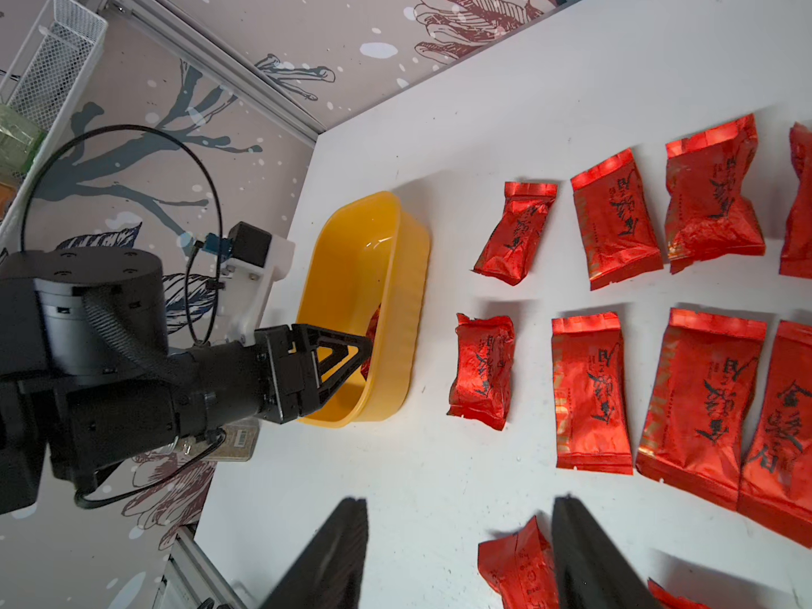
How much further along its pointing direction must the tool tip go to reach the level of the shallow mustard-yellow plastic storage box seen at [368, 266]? 417 mm
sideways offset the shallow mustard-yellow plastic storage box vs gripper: left by 120 mm
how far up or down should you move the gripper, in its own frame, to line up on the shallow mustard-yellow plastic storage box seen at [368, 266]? down by 108 mm
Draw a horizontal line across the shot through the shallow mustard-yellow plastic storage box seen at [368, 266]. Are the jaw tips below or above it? below
